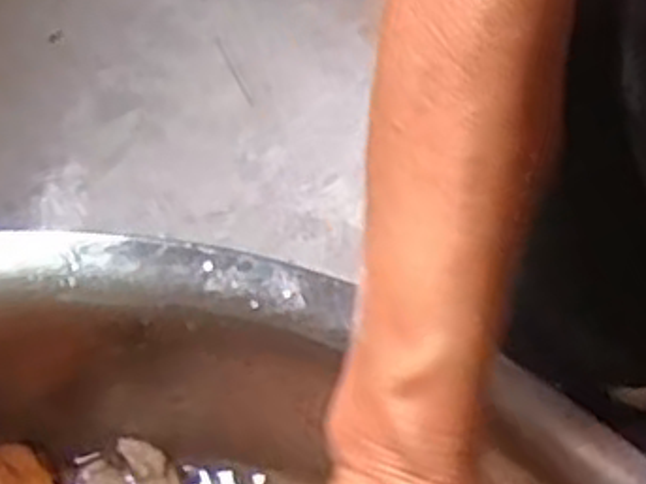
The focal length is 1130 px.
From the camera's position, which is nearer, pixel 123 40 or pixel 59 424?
pixel 59 424

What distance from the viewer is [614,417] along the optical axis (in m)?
0.477

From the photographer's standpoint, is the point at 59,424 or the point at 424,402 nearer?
the point at 424,402

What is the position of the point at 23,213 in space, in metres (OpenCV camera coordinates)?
(-0.155, -0.014, 0.596)

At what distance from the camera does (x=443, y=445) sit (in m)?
0.282

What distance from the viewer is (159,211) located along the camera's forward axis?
597mm

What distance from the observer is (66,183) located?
605 millimetres

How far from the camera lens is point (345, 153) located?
2.024 ft

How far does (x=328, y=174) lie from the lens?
0.609 m

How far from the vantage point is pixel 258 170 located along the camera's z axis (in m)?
0.613

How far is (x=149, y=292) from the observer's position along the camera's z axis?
15.04 inches

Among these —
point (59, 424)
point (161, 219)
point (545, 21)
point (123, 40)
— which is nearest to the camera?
point (545, 21)

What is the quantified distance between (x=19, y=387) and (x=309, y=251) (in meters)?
0.204

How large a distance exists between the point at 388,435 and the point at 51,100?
398mm

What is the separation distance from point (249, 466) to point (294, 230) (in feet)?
0.612

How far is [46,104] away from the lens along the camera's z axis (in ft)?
2.057

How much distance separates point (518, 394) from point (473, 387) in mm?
79

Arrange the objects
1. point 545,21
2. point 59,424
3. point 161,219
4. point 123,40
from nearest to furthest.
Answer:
1. point 545,21
2. point 59,424
3. point 161,219
4. point 123,40

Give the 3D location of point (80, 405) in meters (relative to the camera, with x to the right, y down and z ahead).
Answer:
(-0.091, 0.062, 0.427)

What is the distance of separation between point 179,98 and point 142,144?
0.036m

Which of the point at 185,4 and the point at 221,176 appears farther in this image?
the point at 185,4

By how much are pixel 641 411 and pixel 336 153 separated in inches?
8.89

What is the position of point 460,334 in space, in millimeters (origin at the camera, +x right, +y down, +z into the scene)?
(35, 23, 282)
